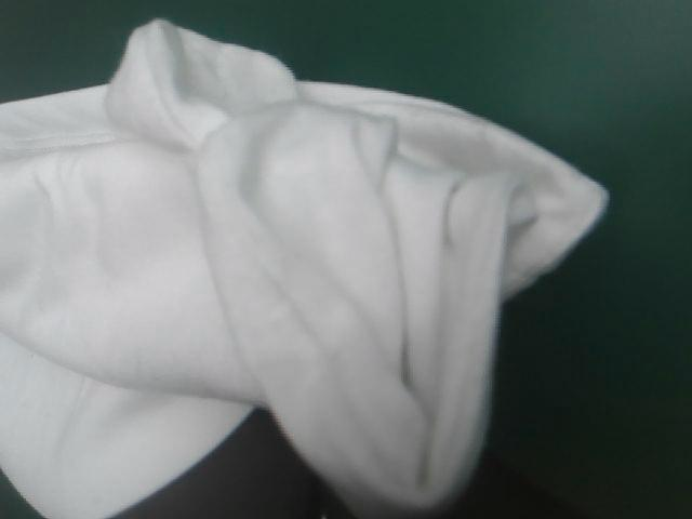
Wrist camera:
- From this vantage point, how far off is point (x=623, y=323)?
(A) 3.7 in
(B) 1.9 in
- (A)
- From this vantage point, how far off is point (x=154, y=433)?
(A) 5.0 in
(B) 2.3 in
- (A)
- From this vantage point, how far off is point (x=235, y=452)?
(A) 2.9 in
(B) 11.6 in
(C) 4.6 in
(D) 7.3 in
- (A)
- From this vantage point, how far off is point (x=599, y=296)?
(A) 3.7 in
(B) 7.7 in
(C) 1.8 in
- (A)
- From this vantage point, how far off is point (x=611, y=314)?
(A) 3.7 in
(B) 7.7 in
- (A)
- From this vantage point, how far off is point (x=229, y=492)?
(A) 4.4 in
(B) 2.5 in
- (B)
